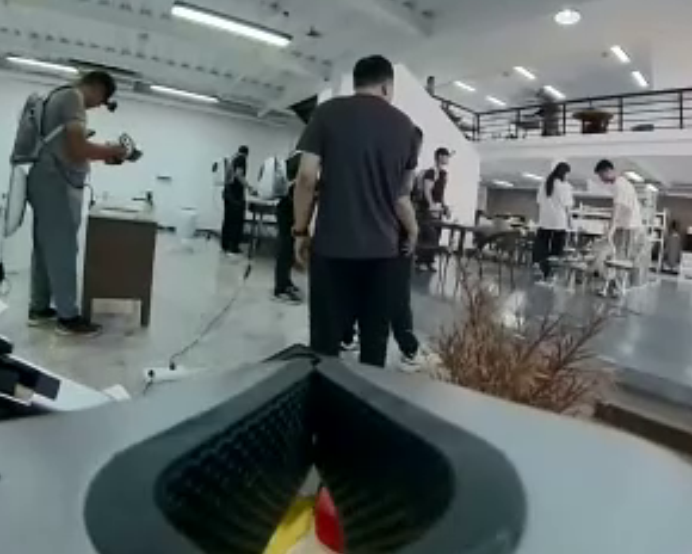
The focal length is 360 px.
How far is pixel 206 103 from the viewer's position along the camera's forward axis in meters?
4.304

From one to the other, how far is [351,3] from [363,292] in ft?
7.396

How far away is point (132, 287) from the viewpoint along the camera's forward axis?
217.0 centimetres

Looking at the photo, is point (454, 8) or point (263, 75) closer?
point (454, 8)

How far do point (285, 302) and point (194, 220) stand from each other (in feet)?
7.665

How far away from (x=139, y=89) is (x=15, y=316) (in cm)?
349.4

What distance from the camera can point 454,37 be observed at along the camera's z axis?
2.521 m

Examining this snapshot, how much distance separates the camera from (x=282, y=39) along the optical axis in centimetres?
269.6

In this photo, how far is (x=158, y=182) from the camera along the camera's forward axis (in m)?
4.414

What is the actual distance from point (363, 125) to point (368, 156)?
12.0 cm

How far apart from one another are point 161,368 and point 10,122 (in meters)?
5.086

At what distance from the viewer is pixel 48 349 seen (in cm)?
170.6

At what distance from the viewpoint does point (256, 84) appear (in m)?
4.243

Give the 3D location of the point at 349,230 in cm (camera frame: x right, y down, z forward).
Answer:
(1.5, -17.2, 135.8)

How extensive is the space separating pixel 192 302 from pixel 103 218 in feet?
3.597

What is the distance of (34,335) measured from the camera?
1.792m

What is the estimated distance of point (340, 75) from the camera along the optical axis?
3763mm

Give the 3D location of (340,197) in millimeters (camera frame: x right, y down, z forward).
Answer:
(-20, -297, 1338)

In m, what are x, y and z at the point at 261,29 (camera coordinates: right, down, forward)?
(-0.700, -2.069, 2.552)

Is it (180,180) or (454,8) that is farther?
(180,180)
